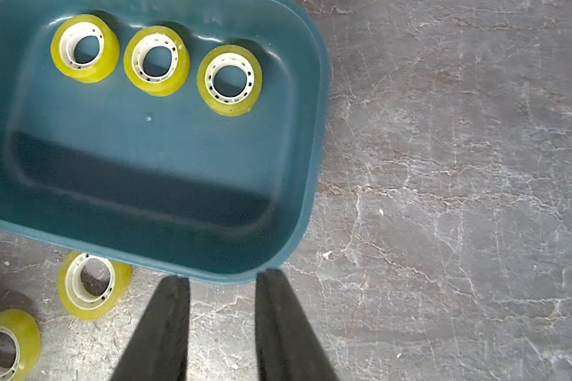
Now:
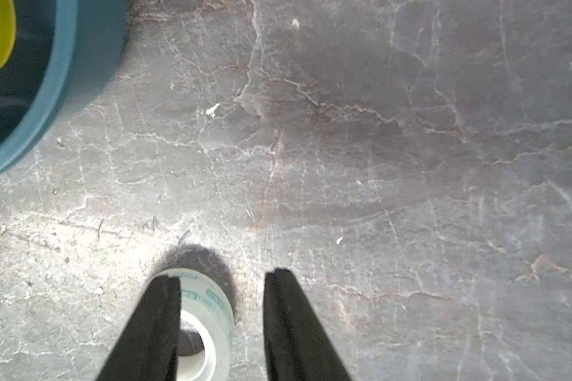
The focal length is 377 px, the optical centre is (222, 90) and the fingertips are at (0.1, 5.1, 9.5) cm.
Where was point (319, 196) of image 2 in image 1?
[388, 323]
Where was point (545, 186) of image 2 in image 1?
[523, 340]
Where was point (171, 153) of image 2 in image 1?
[298, 277]
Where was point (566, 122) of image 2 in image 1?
[533, 301]
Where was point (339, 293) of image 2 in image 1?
out of view
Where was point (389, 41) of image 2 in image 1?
[434, 233]
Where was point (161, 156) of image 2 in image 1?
[291, 278]
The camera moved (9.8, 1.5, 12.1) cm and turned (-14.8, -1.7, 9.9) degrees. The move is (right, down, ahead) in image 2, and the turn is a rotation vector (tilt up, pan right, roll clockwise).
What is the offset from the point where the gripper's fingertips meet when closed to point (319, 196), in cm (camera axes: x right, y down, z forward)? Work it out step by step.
Match in image 1: (388, 323)
Lens distortion: small
With the camera's turn undone = (388, 323) rotated by (14.8, 1.7, -9.9) degrees = (410, 179)
Disparity in x = 410 − 319 = 91 px
Pixels from centre = 410 − 222 = 188 px
Depth = (focal length × move right − pixels from centre × move ahead) ÷ disparity = (377 × 9.8 − 188 × 12.1) ÷ 91 = (3694.6 − 2274.8) ÷ 91 = 1419.8 ÷ 91 = 15.6 cm
Right of the camera ≈ 4.0 cm
Down from the camera ≈ 4.1 cm
From the fingertips = (right, down, depth) − fingertips = (4.0, 4.1, 15.6) − (0.1, 5.1, 9.5) = (3.9, -1.0, 6.1) cm
Between the fingers? no
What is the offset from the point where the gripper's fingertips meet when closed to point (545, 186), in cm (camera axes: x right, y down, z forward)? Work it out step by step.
Match in image 1: (523, 340)
Lens distortion: small, but non-square pixels can throw off triangulation
Depth by eye ≈ 14.5 cm
Right of the camera ≈ 12.5 cm
Down from the camera ≈ 3.5 cm
From the fingertips = (right, down, depth) − fingertips = (12.5, 3.5, 14.5) − (0.1, 5.1, 9.5) = (12.4, -1.6, 5.0) cm
Between the fingers? no
